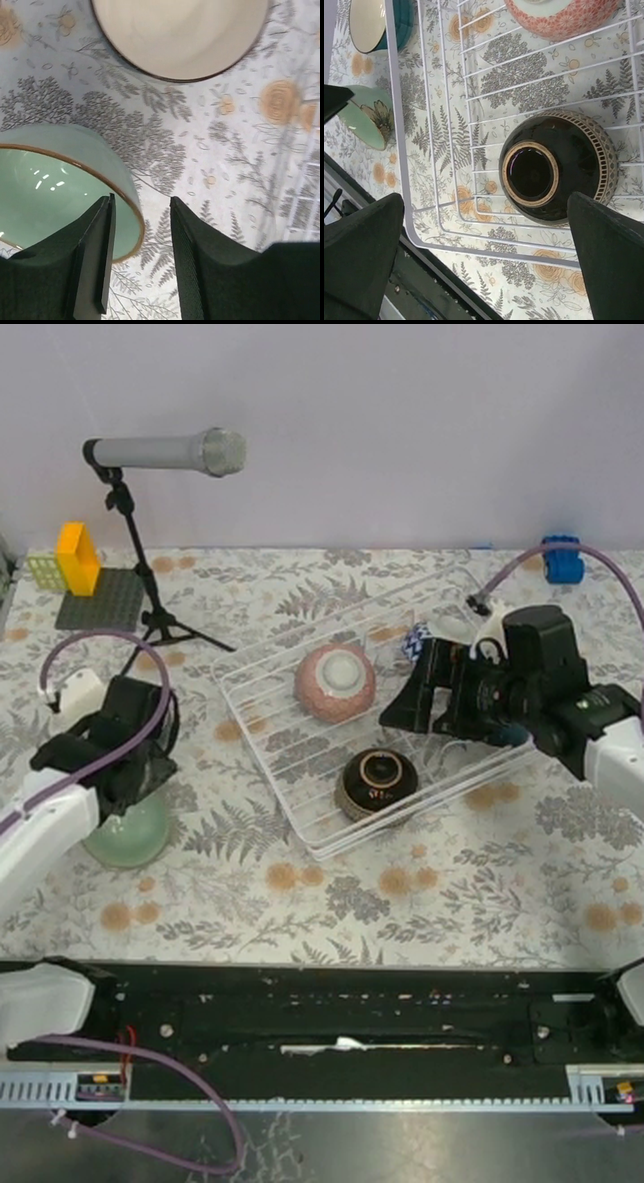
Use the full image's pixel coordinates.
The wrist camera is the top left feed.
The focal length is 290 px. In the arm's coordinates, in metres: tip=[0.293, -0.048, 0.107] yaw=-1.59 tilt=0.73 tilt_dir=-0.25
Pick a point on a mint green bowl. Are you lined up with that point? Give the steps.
Mint green bowl: at (21, 193)
Going straight down, the gripper lands at: (120, 168)
Gap right in the image ≈ -0.076 m
Gap up in the image ≈ -0.015 m
Image right, in the arm's axes = (cos(yaw), sin(yaw)) = (cos(-1.59), sin(-1.59)) = (-0.019, -1.000)
Image up, in the arm's axes = (-sin(yaw), cos(yaw)) = (1.000, -0.019)
Move = gap right × image right + gap up × image up = -0.076 × (-0.019, -1.000) + (-0.015) × (1.000, -0.019) = (-0.014, 0.076) m
Target = tip + move = (0.293, -0.048) + (-0.014, 0.076) = (0.279, 0.028) m
Length of the move = √((-0.014)² + 0.076²) = 0.077 m
Lined up (within 0.02 m)? 0.077 ≥ 0.02, so no
